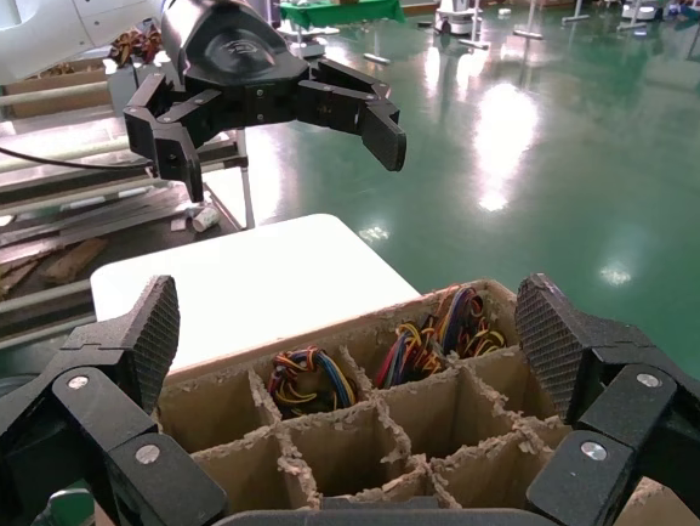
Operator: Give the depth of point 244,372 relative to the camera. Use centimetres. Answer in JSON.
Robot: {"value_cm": 50.0}
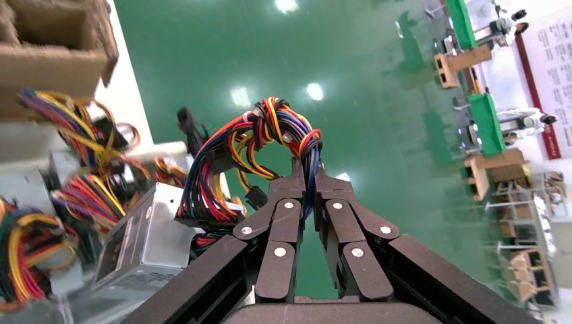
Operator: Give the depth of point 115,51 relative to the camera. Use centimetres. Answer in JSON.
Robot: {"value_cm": 42.5}
